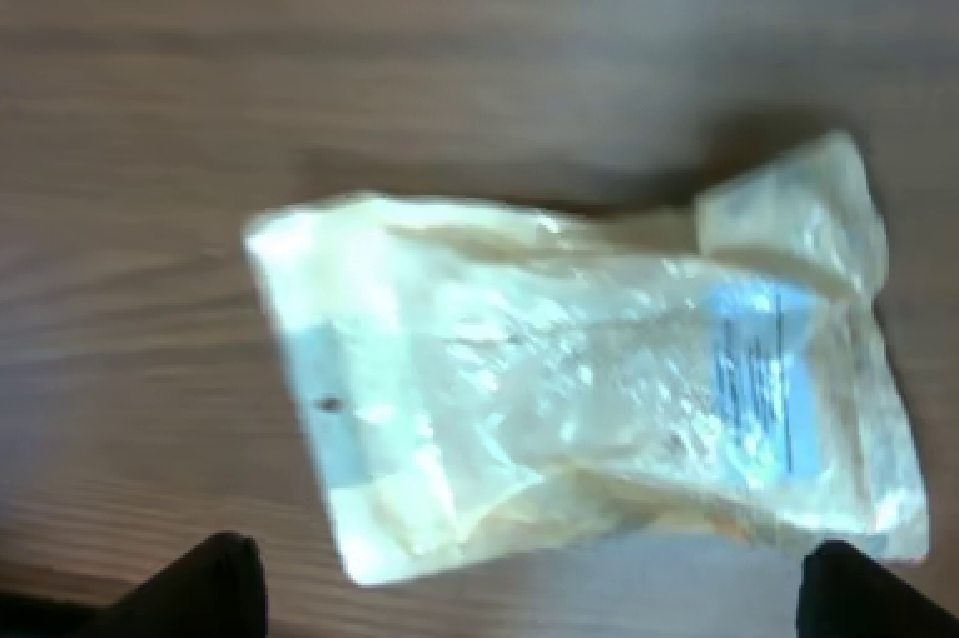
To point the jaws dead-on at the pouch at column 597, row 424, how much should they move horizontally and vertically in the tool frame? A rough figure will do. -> You'd move 1 inch to the right and 4 inches down.
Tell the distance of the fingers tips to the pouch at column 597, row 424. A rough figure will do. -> 7 inches, roughly.
